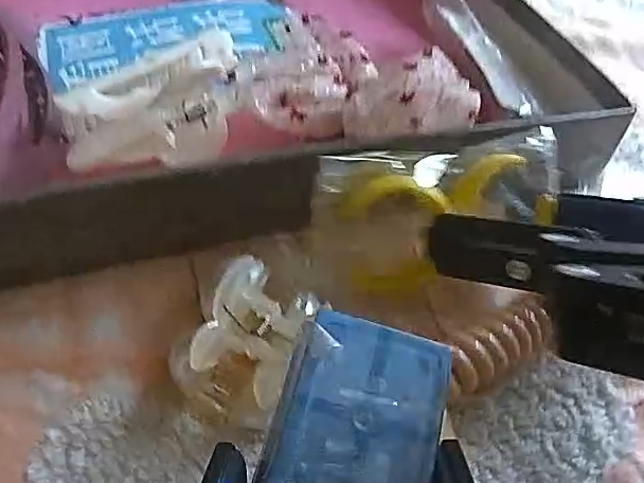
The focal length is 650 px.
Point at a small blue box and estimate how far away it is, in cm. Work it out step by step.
Pixel: (342, 480)
Edges: (274, 413), (435, 461)
Size in pixels = sqrt((435 - 274)^2 + (461 - 413)^2) = 168 px
True size ≈ 3.0 cm
Distance = focal length * true size / size in pixels = 650 * 3.0 / 168 = 11.6 cm
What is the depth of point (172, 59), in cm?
21.8
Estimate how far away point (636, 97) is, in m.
0.320
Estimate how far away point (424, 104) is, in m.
0.196
